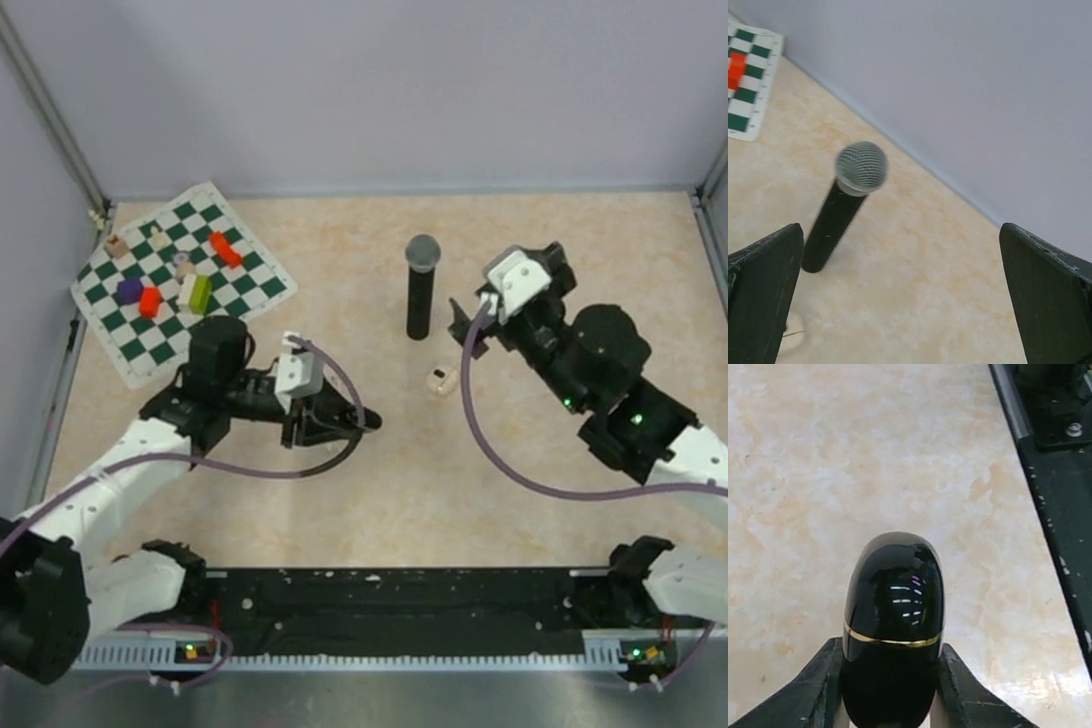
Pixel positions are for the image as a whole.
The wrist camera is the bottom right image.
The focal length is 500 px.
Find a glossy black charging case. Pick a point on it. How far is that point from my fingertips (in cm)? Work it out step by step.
Where the fingertips would meet: pixel (888, 655), depth ≈ 14.9 cm
Glossy black charging case: pixel (895, 616), depth ≈ 10.4 cm
Ahead = object depth − fingertip depth = 10.4 − 14.9 = -4.5 cm
Right of the fingertips ≈ 0.2 cm
Down from the fingertips ≈ -1.4 cm
Total distance = √(ahead² + right² + down²) = √((-4.5)² + 0.2² + (-1.4)²) = 4.7 cm
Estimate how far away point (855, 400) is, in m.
0.502
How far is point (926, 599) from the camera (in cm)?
10.8
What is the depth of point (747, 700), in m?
0.335
